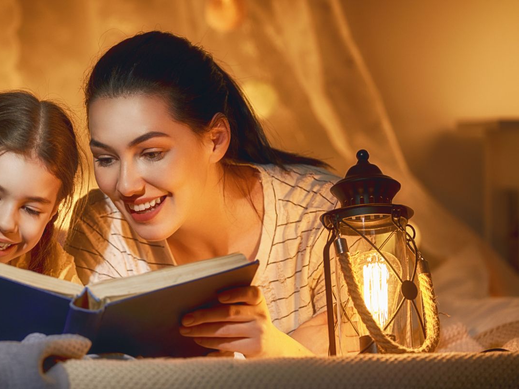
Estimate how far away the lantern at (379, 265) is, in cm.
213.0
